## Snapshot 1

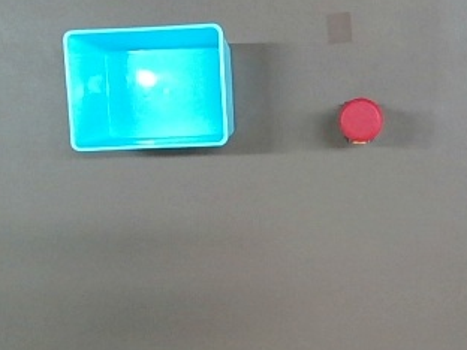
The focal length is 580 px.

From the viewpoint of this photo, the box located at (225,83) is 525 mm away.
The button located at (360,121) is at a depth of 505 mm.
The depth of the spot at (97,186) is 625 mm.
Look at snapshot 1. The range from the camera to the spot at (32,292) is 648 mm.
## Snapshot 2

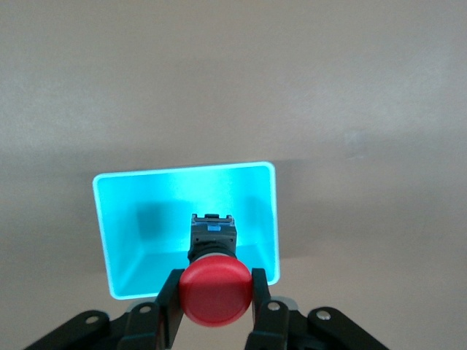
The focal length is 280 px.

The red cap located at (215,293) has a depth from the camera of 138 mm.
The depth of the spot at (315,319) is 106 mm.
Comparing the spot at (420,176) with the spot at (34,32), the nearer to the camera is the spot at (34,32).
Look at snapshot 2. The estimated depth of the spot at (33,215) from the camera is 286 mm.
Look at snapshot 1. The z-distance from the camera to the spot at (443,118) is 557 mm.
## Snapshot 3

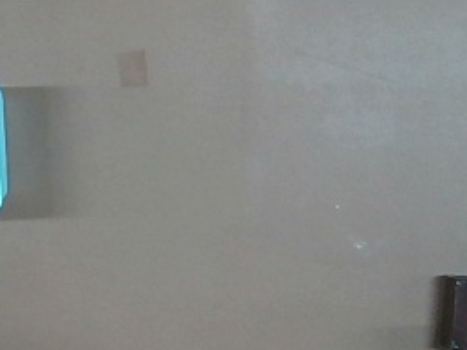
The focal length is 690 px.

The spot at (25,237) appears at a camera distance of 561 mm.
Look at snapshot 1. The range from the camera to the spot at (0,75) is 633 mm.
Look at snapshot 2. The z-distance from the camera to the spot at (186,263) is 284 mm.
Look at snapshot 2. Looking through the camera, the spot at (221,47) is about 273 mm away.
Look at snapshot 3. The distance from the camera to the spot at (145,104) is 575 mm.
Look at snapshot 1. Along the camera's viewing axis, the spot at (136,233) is 623 mm out.
